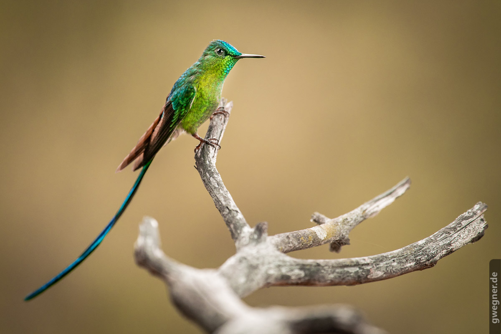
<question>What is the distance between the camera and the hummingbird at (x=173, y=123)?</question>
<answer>~26.3 centimetres</answer>
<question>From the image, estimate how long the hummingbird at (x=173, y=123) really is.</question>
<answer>~17.5 centimetres</answer>
